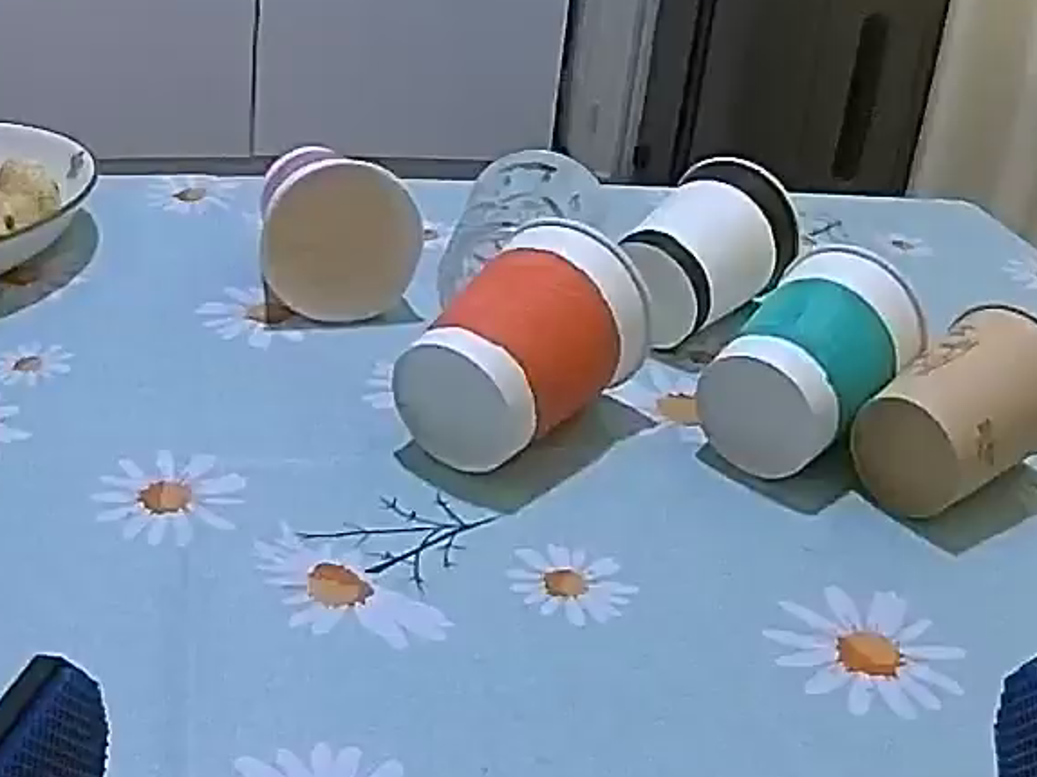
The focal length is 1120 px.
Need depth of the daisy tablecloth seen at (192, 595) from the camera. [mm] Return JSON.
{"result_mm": 334}

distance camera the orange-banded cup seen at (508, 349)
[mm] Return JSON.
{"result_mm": 397}

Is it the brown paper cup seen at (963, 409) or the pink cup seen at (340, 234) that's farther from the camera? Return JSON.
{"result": "pink cup"}

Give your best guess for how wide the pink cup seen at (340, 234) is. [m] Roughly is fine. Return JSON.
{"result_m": 0.07}

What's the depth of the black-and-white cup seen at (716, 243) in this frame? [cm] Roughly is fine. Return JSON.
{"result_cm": 51}

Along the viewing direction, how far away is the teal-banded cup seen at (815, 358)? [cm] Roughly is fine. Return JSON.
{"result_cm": 42}

